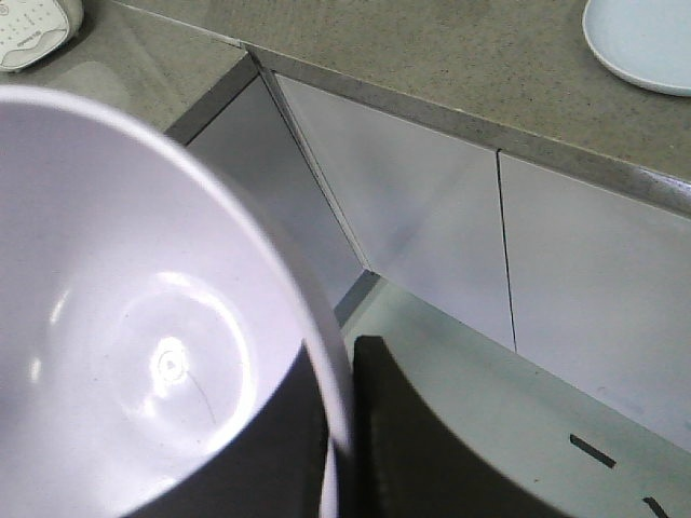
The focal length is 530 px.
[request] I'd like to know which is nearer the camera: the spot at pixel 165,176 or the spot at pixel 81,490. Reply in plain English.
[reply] Pretty sure it's the spot at pixel 165,176.
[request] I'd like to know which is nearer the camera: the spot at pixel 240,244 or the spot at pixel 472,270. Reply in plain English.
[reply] Pretty sure it's the spot at pixel 240,244.
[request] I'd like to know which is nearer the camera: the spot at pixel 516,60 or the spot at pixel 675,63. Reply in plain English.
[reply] Pretty sure it's the spot at pixel 675,63.
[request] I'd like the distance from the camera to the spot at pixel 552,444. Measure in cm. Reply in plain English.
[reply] Around 112.4 cm.
